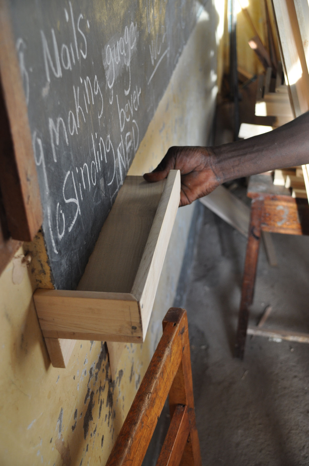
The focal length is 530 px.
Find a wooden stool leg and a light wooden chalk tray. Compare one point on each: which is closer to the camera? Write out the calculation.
Wooden stool leg: pixel (249, 274), depth ≈ 161.7 cm
Light wooden chalk tray: pixel (116, 272), depth ≈ 81.1 cm
Depths: 81.1 < 161.7
Closer to the camera: light wooden chalk tray
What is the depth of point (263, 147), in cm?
110.8
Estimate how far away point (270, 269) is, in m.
2.11
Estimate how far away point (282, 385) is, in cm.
160.0
